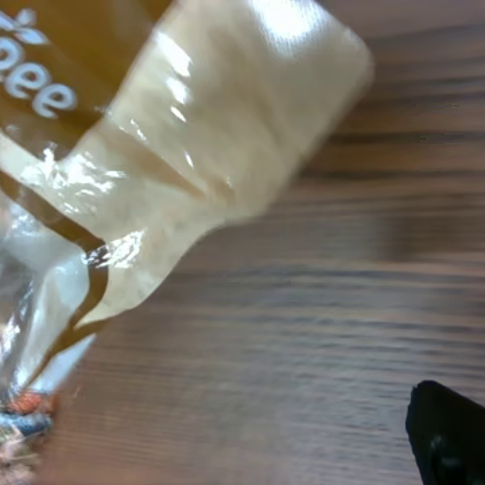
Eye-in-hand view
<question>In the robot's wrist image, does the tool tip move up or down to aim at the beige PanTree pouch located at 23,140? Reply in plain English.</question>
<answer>The gripper, to aim squarely at the beige PanTree pouch located at 23,140, must move in the image up.</answer>
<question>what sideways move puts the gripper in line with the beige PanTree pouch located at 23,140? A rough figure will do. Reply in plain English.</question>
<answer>The side offset from the fingertips to the beige PanTree pouch located at 23,140 works out to 0.06 m left.</answer>
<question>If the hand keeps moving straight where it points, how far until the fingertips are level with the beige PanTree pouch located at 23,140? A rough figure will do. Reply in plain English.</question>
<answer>Along the tool axis, the beige PanTree pouch located at 23,140 sits beyond the tool tip by 0.06 m.</answer>
